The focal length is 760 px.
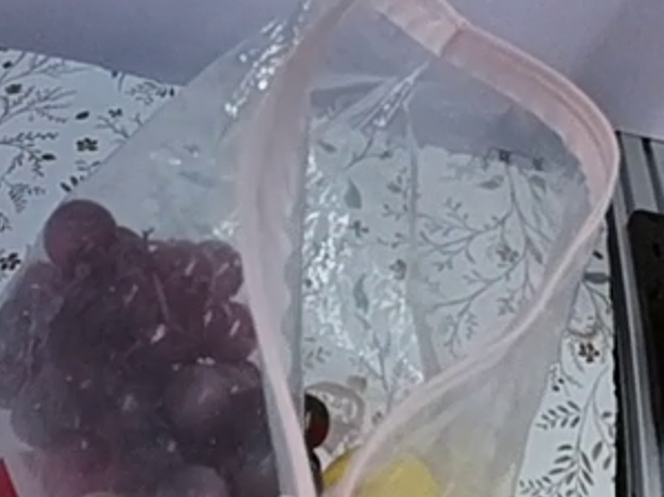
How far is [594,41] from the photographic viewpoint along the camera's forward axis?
0.584 metres

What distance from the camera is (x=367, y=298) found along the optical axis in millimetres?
461

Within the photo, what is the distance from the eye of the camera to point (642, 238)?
1.713 ft

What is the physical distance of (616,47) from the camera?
58.3 cm

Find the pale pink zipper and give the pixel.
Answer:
(489, 63)

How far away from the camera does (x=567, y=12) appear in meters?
0.570

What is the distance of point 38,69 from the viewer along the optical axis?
604 mm

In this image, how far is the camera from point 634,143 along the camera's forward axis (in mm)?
629

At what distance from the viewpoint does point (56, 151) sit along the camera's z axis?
1.732ft

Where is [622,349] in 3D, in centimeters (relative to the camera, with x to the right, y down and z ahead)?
(19.0, 6.9, 47.1)

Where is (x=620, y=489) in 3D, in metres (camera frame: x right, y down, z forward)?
(0.163, 0.140, 0.399)
